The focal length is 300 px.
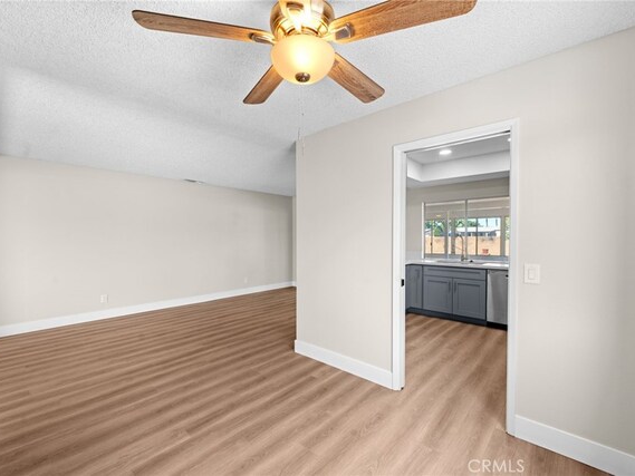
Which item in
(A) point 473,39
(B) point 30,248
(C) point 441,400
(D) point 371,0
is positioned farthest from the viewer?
(B) point 30,248

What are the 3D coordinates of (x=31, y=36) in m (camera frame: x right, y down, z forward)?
(-1.70, -1.20, 1.68)

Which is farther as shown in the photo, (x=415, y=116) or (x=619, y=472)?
(x=415, y=116)

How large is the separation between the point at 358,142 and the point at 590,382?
239cm

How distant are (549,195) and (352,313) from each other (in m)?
1.81

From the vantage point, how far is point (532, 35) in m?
1.72

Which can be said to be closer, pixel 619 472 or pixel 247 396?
pixel 619 472

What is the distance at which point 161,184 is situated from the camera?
5.30 metres

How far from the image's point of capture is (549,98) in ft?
6.28

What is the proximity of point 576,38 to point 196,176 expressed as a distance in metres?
5.07

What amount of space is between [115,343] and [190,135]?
108 inches

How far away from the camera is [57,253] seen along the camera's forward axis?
4.17 m

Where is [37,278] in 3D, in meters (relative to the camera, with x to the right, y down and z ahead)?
(-3.96, 0.57, 4.01)

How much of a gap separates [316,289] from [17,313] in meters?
4.15

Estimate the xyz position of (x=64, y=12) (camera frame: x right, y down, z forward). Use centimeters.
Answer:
(-134, -119, 150)

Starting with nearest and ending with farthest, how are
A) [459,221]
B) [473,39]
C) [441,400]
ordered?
1. [473,39]
2. [441,400]
3. [459,221]

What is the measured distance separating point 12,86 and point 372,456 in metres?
3.84

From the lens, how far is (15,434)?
1910 millimetres

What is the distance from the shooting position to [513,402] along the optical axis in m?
2.03

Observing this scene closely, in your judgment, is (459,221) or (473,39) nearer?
(473,39)

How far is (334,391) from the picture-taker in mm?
2536

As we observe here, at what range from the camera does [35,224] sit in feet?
13.1

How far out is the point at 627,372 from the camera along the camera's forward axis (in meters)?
1.70
